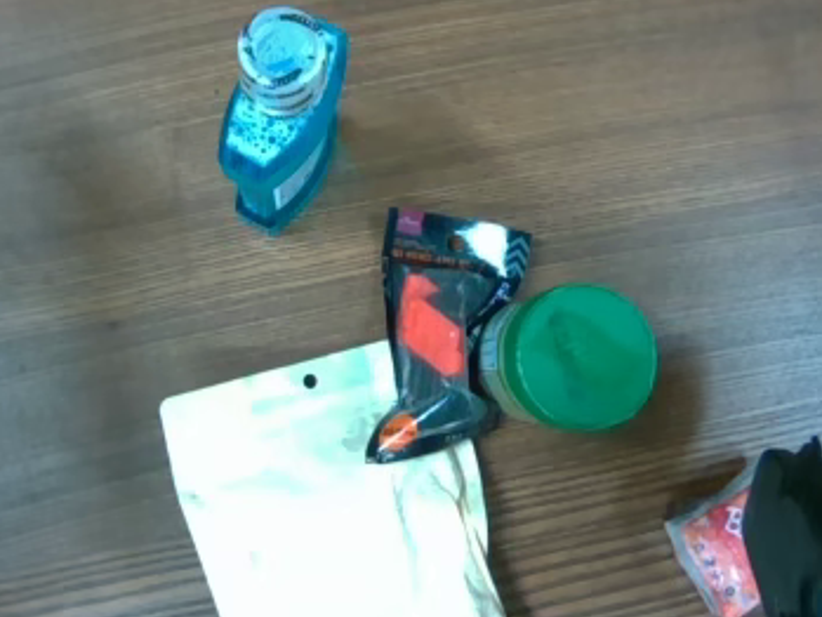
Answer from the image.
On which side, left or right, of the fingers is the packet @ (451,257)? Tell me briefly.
Easy: right.
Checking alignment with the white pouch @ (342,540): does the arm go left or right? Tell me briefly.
My answer: left.
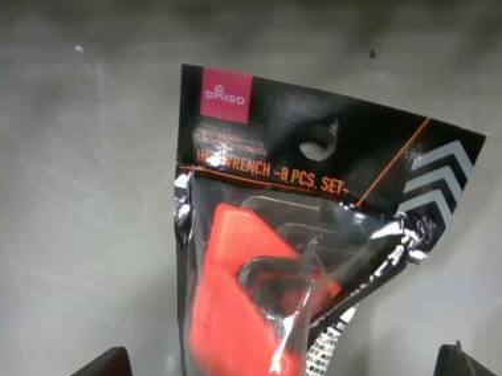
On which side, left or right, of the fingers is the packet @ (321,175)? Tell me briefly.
Easy: right.
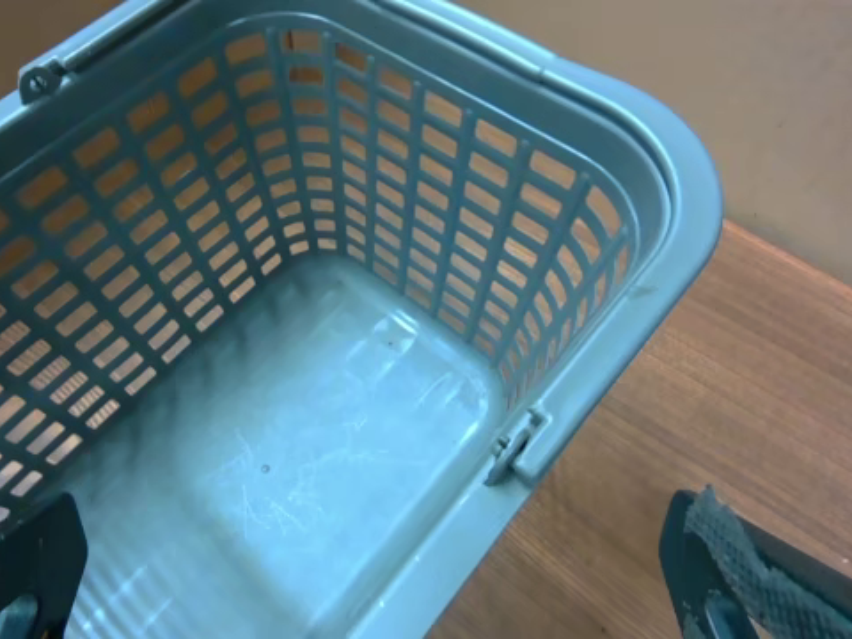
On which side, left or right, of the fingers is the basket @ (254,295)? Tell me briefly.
Easy: left.
